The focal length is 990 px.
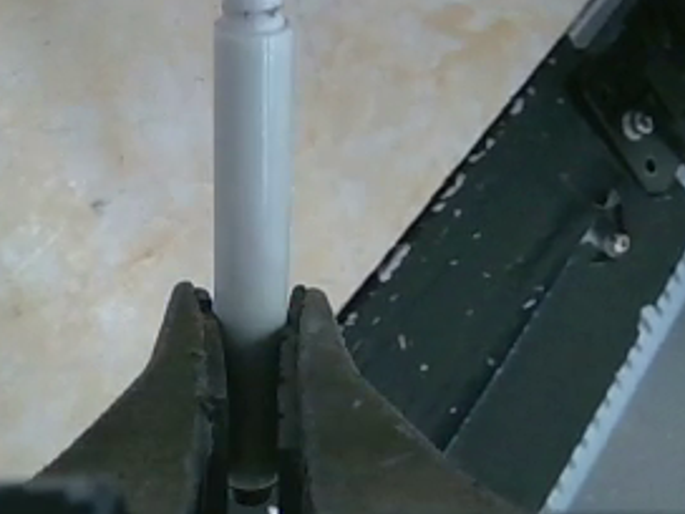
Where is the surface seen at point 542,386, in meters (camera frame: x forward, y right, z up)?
(0.396, 0.077, -0.050)

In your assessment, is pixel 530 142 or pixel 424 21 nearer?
pixel 424 21

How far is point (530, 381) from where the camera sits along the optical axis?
393mm

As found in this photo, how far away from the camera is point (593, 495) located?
16.22 inches

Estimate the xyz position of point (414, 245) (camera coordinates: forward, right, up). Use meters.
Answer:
(0.367, 0.026, 0.005)

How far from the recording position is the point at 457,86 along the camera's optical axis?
15.25 inches

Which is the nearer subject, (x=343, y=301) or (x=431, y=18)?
(x=343, y=301)

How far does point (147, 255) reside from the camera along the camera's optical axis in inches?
11.80

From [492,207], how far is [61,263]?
17.9 centimetres

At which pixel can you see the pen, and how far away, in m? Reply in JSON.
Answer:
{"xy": [250, 112], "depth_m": 0.108}

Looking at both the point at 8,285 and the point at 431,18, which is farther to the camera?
the point at 431,18

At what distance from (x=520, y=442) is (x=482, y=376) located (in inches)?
1.18

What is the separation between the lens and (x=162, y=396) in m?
0.100

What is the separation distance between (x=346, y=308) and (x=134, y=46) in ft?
0.382

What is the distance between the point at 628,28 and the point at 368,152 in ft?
0.525

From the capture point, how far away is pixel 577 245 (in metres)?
0.416

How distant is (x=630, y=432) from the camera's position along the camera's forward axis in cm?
43.0

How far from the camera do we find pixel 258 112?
0.108m
